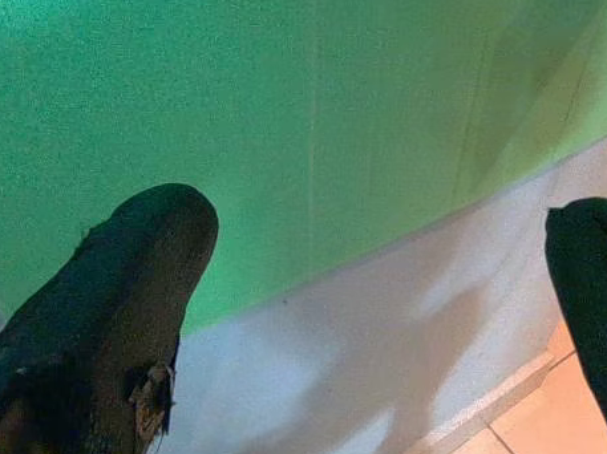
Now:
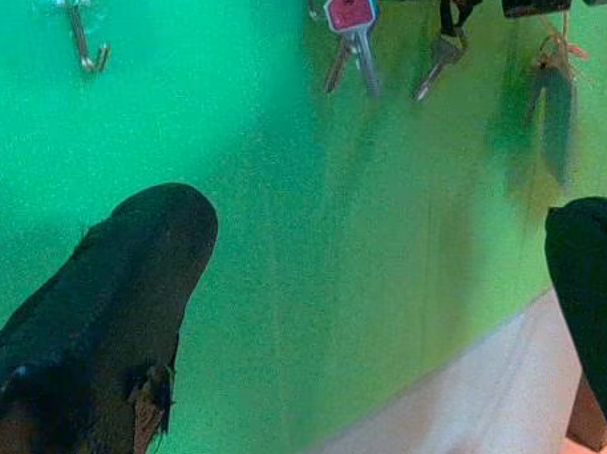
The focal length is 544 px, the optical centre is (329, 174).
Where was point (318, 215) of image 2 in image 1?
[368, 12]
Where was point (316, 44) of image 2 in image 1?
out of view
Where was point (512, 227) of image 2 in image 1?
[572, 65]
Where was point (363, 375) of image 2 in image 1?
[394, 202]
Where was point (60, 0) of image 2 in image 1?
out of view
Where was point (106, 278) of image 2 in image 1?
on the gripper
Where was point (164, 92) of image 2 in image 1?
out of view
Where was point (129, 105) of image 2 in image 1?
out of view
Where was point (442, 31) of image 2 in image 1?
out of view
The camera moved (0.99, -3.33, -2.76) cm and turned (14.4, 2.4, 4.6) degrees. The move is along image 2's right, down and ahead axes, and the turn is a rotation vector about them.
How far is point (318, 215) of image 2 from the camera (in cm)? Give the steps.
Same point in image 1: (368, 12)
Lens distortion: small
Without the rotation = (368, 12) rotated by (-14.4, -2.4, -4.6) degrees = (337, 152)
Parallax in y = 152 - 215 = -63 px
Pixels from centre = 152 - 174 = -22 px
Depth = (focal length * move down - pixels from centre * move ahead) / parallax = (544 * (-3.33) - (-22) * (-2.76)) / (-63) = (-1811.52 - 60.72) / (-63) = -1872.24 / (-63) = 29.7 cm
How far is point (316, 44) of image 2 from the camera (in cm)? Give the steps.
Same point in image 1: out of view, so can't triangulate
Estimated depth ~ 25.4 cm
